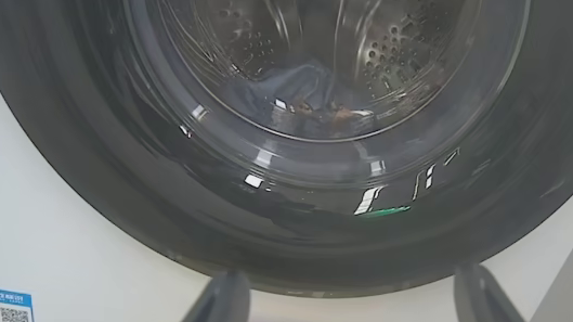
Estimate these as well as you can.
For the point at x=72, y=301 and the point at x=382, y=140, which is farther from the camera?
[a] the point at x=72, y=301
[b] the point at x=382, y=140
[a]
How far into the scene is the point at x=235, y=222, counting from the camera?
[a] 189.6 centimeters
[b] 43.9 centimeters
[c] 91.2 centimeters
[b]
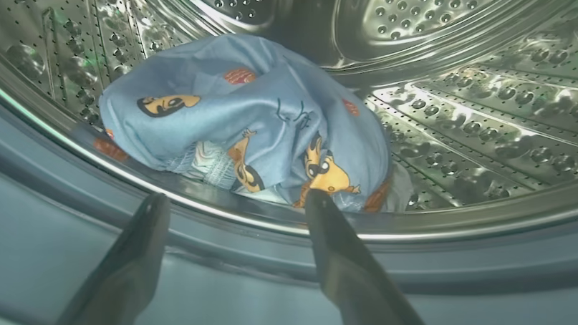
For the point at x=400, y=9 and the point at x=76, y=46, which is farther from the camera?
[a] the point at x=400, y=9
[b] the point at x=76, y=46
[a]
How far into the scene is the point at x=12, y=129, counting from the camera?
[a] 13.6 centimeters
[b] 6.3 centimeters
[a]
